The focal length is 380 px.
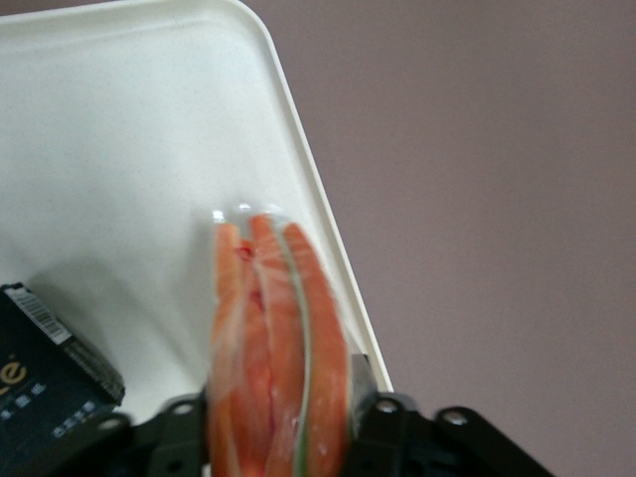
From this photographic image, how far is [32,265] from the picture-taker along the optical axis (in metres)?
0.189

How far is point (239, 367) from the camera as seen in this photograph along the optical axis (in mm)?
127

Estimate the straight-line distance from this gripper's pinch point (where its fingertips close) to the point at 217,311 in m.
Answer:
0.041

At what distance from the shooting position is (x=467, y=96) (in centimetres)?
27.3

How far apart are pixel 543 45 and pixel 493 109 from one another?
0.248 feet

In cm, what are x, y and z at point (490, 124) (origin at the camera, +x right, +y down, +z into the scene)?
(12.3, -8.4, 27.9)

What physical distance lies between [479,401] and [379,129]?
0.668ft

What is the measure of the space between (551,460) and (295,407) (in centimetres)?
28.0

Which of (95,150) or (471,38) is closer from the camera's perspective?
(95,150)

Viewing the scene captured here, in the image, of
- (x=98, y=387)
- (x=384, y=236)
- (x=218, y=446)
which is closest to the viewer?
(x=218, y=446)

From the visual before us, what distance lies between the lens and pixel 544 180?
0.964ft

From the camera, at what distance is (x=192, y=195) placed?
21.3cm

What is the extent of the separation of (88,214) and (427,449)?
19.1cm

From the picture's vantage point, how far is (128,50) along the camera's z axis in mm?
204

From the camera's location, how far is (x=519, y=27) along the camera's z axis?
0.290m

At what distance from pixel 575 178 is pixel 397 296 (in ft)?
0.604

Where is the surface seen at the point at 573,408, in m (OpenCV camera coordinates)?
(0.199, 0.134, 0.300)

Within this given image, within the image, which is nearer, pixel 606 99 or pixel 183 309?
pixel 183 309

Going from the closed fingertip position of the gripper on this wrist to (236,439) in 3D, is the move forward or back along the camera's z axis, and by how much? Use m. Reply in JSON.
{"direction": "back", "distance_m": 0.045}

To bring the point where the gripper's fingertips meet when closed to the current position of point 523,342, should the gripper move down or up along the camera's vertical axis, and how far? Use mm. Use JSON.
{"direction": "down", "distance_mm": 24}

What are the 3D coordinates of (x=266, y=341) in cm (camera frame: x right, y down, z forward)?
(-1.9, 3.6, 13.4)

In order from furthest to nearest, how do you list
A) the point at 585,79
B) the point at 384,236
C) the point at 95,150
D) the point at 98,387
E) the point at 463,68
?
the point at 585,79
the point at 463,68
the point at 384,236
the point at 95,150
the point at 98,387

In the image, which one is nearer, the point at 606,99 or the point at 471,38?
the point at 471,38

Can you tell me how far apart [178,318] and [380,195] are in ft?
0.469

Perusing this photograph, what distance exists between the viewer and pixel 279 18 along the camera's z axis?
231mm

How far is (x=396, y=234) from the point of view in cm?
25.3

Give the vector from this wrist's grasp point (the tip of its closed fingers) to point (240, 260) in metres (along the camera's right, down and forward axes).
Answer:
(-0.026, -0.044, 0.013)
